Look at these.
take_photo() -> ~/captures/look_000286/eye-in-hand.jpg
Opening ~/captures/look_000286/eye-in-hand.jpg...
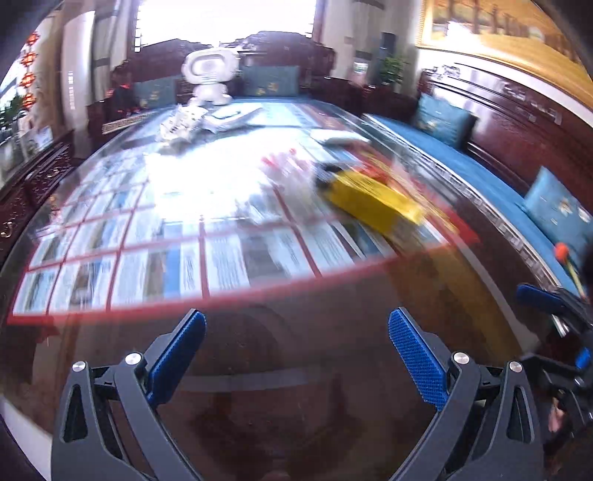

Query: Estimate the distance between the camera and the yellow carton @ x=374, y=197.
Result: ~0.250 meters
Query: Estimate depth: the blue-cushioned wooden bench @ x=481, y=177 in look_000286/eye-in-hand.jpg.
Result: ~0.828 meters
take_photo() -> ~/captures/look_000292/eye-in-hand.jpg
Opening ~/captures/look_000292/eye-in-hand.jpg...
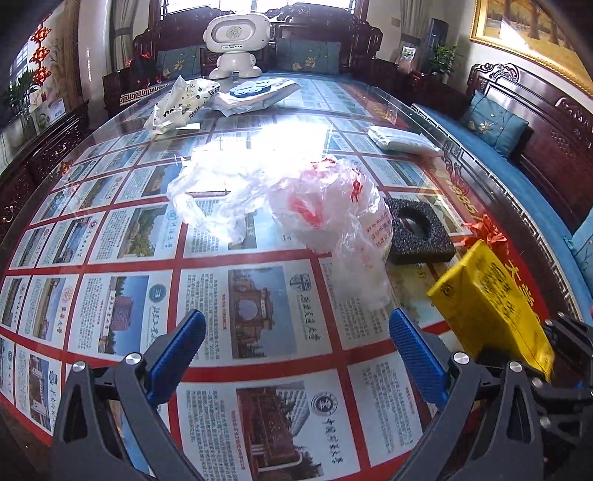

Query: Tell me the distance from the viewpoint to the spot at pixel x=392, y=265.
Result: ~0.172 meters
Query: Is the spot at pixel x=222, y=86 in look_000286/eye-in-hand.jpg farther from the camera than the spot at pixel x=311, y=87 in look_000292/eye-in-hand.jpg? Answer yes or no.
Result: yes
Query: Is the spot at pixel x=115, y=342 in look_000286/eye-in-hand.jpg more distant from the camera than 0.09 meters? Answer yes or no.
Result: yes
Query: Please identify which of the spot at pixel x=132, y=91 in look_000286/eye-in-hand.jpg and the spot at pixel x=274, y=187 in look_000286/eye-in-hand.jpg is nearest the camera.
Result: the spot at pixel x=274, y=187 in look_000286/eye-in-hand.jpg
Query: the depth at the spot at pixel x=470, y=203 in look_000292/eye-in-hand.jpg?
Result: ~0.260 meters
